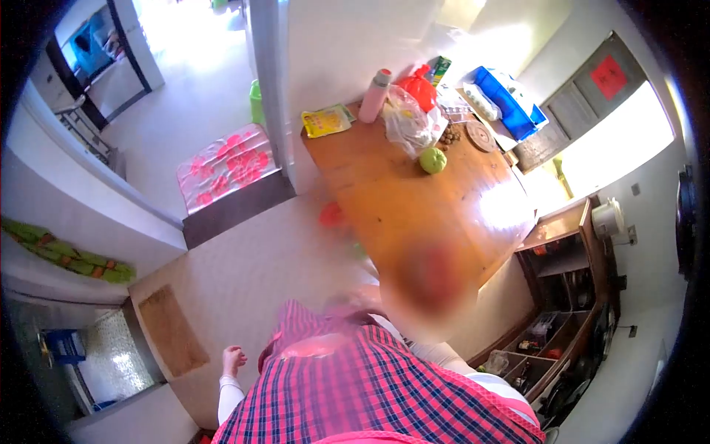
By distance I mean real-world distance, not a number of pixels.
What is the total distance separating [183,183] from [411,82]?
1.569 metres

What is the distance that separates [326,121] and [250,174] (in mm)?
889

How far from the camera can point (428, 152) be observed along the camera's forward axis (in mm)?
727

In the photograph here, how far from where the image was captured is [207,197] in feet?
4.371

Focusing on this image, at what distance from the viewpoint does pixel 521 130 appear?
935 millimetres

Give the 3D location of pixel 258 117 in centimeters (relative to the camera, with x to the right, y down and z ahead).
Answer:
(-65.0, -77.5, 147.2)

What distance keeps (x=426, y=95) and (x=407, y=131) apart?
227 mm

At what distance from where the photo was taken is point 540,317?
4.284ft

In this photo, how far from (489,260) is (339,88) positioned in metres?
0.850

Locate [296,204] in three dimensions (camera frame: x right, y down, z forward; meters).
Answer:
(-0.313, -0.111, 1.416)

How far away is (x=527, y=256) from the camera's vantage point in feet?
4.897

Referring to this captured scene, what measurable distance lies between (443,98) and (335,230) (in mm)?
914

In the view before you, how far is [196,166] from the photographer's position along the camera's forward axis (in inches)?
52.43

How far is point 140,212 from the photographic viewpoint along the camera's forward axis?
1.136 meters

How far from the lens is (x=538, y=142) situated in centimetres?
145.0

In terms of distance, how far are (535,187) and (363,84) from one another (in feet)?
7.062

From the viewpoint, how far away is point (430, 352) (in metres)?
0.378

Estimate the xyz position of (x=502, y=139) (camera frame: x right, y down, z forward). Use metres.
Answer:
(0.832, -0.438, 0.944)
